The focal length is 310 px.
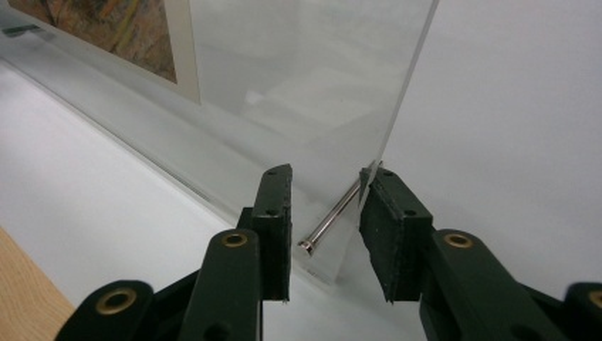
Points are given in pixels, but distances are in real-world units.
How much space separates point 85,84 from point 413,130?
0.796 feet

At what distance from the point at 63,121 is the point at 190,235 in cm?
13.6

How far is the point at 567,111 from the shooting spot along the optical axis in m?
0.175

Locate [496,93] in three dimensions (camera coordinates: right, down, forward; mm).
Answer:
(120, -47, 188)

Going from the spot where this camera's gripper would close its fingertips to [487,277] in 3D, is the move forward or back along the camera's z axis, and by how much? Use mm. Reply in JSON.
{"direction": "back", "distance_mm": 54}

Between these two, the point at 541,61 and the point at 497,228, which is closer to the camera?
the point at 497,228

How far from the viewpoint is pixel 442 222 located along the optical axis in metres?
0.144

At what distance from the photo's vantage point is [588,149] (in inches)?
6.29

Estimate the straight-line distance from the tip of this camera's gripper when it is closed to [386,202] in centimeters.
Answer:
3.3

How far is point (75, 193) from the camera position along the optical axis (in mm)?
169

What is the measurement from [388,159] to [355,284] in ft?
0.226

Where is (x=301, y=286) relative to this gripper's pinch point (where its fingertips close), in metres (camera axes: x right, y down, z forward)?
(-0.008, 0.038, 0.006)

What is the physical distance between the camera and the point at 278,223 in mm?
76

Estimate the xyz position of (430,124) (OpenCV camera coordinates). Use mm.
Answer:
(75, -26, 178)

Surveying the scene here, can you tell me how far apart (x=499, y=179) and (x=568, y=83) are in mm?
93

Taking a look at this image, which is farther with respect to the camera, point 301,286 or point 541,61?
point 541,61

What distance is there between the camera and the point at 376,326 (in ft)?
0.399

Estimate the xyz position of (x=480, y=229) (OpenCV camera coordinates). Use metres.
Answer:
(0.082, 0.027, 0.140)

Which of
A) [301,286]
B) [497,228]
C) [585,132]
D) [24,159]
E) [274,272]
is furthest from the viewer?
[24,159]

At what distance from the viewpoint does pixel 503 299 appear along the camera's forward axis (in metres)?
0.053

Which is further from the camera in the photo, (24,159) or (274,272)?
(24,159)

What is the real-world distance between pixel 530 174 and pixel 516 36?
12.1cm

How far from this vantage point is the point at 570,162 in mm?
156

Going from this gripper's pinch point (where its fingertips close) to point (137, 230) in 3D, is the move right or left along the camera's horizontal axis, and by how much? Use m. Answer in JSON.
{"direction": "left", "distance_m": 0.091}

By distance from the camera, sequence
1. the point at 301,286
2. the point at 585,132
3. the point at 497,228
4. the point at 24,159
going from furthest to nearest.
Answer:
the point at 24,159, the point at 585,132, the point at 497,228, the point at 301,286

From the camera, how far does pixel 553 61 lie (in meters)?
0.200

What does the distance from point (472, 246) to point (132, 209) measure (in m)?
0.156
